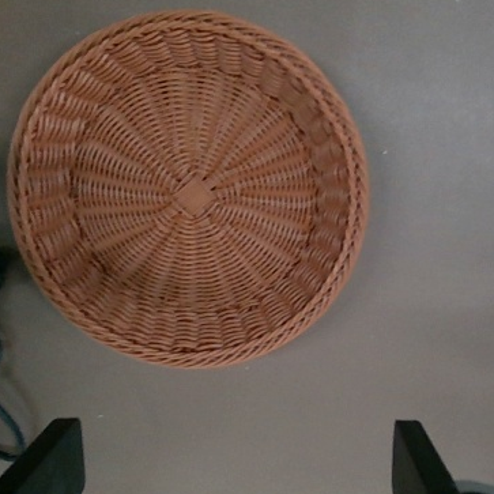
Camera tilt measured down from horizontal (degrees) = 77
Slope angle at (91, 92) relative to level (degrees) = 61
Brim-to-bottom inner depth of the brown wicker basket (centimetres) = 4
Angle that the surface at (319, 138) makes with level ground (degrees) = 61
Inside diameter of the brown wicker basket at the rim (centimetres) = 27
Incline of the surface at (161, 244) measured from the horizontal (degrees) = 1
